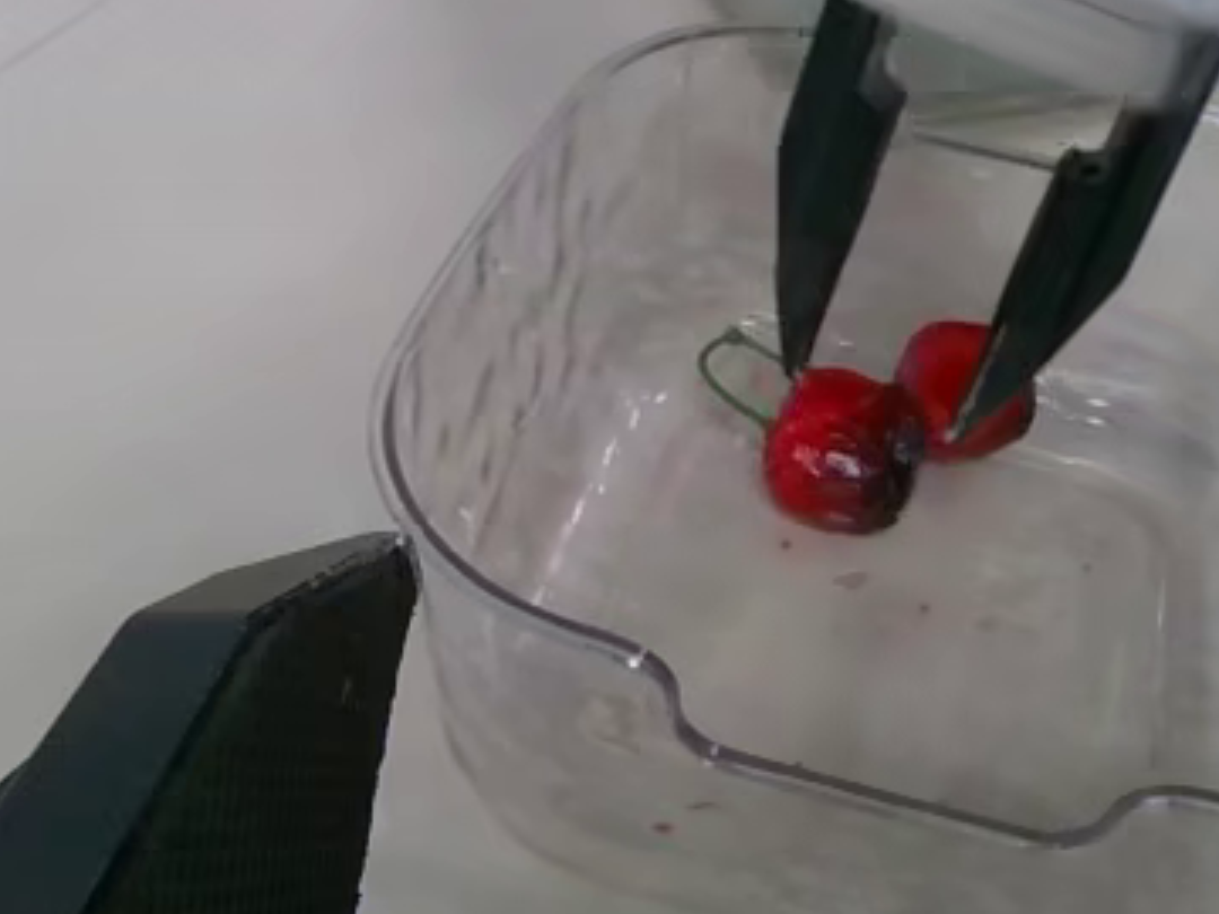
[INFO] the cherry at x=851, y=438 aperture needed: 1.1in.
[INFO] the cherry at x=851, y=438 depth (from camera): 9.9in.
